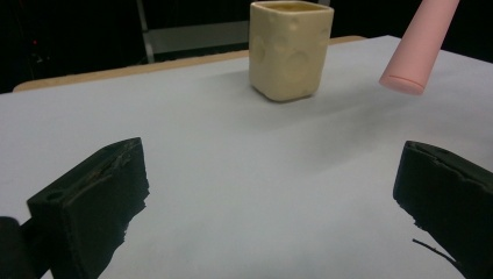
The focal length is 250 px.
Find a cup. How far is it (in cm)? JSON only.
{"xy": [290, 23], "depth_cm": 27.5}
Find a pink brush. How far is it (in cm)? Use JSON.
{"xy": [405, 78], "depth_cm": 17.0}
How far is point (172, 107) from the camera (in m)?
0.32
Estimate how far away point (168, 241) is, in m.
0.17
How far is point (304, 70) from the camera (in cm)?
31.6
